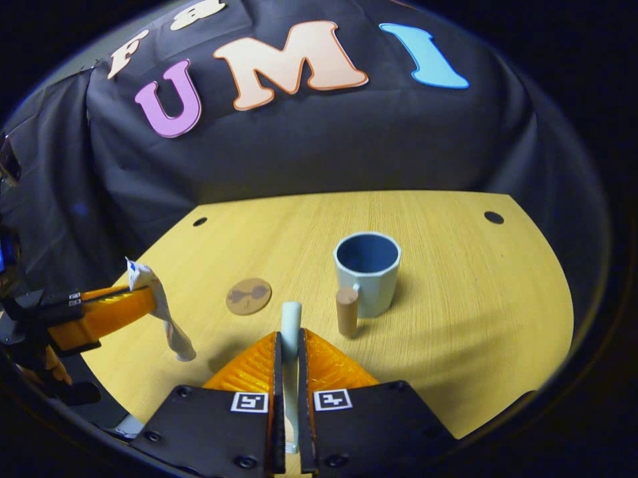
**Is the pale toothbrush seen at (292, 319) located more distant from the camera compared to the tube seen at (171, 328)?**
No

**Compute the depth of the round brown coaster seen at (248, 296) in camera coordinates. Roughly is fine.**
~33 cm

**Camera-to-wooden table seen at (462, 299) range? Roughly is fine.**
~25 cm

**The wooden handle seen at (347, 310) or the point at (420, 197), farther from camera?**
The point at (420, 197)

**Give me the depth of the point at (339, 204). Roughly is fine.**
~56 cm

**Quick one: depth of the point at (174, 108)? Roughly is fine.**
~41 cm

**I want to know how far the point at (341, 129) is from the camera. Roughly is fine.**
~46 cm

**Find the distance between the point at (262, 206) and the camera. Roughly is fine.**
~63 cm

